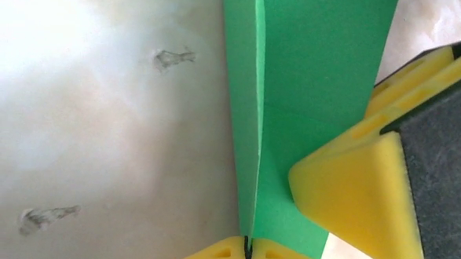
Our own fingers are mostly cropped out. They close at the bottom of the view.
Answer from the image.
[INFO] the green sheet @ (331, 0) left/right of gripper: right
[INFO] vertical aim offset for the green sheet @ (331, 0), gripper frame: 7 cm up
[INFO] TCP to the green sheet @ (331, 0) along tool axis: 5 cm
